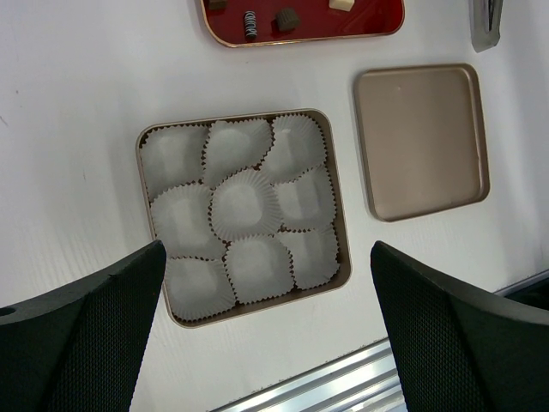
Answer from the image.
**Question:** If you trim the photo inward from its right edge, which gets cut off first, the dark brown chocolate at column 288, row 21 or the paper cup at column 180, row 209?
**Answer:** The dark brown chocolate

**Question:** If you number the objects in this photo along a horizontal line so that the paper cup at column 180, row 209 gets a smaller number than the dark brown chocolate at column 288, row 21, do you start counting from the right or left?
**Answer:** Left

**Question:** Using screen coordinates where y increases downward, is the dy needed to move a cursor from the dark brown chocolate at column 288, row 21 to the paper cup at column 180, row 209 negative or positive?
**Answer:** Positive

**Question:** Want the red tray at column 372, row 17 farther from the image centre? Push it from which side, left or right?
**Answer:** Left

**Question:** To crop the dark brown chocolate at column 288, row 21 out of the photo while keeping the paper cup at column 180, row 209, which edge should you trim from: bottom or top?
**Answer:** Top

